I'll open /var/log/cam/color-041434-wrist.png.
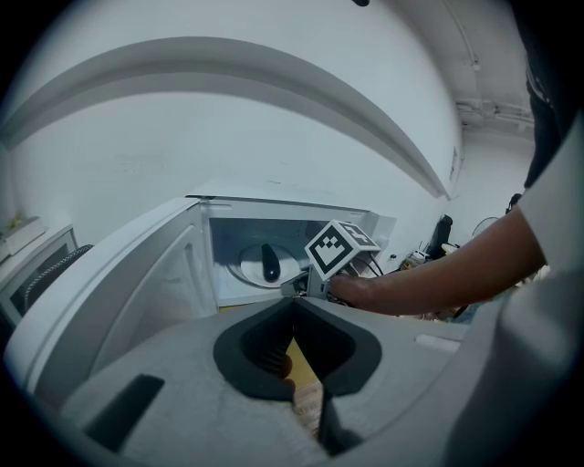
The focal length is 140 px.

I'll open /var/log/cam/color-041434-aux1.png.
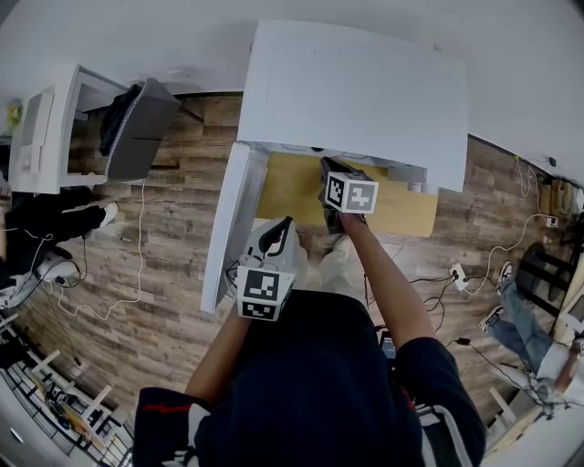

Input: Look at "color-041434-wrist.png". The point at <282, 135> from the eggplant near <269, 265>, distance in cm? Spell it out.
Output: Fifty-seven centimetres.
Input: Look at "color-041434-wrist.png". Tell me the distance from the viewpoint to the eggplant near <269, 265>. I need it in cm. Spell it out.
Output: Thirty-four centimetres.
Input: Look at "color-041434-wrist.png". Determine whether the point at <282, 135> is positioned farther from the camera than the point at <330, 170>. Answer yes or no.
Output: No.
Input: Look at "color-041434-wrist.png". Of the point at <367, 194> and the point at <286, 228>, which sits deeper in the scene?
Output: The point at <367, 194>.
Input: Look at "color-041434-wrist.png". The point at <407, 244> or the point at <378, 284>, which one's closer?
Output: The point at <378, 284>.
